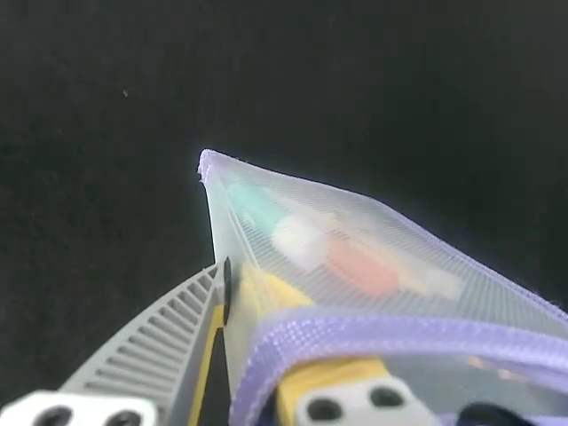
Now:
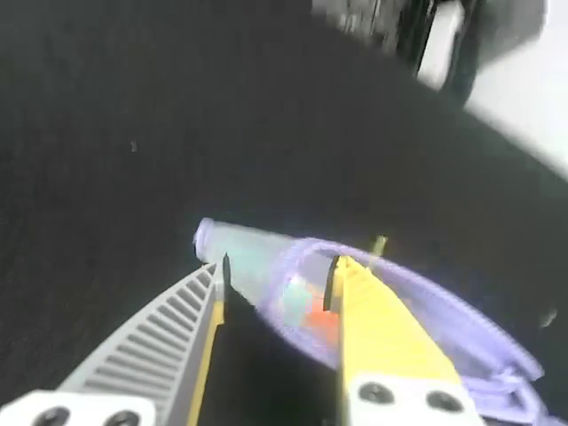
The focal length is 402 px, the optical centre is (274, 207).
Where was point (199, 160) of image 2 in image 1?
[186, 75]
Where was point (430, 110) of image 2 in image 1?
out of view
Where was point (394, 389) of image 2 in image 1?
on the gripper
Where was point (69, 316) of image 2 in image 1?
[96, 271]
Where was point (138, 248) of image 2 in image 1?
[145, 188]
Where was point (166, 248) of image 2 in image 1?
[175, 183]
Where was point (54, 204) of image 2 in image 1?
[46, 161]
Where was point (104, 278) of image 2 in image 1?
[119, 226]
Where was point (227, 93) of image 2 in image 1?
out of view
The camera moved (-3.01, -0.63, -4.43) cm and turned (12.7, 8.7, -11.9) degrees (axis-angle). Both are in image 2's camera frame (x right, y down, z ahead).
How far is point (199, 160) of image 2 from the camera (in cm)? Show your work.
Same point in image 1: (186, 75)
Lens distortion: small
Without the rotation = (186, 75) rotated by (-12.7, -8.7, 11.9) degrees = (146, 144)
Disparity in x = 146 - 199 = -53 px
Pixels from centre = 146 - 274 = -128 px
Depth = (focal length * move right - pixels from centre * move ahead) / disparity = (402 * (-3.01) - (-128) * (-4.43)) / (-53) = (-1210.02 - 567.04) / (-53) = -1777.06 / (-53) = 33.5 cm
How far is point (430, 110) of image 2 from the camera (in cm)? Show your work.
Same point in image 1: out of view, so can't triangulate
Depth by eye ~ 43.6 cm
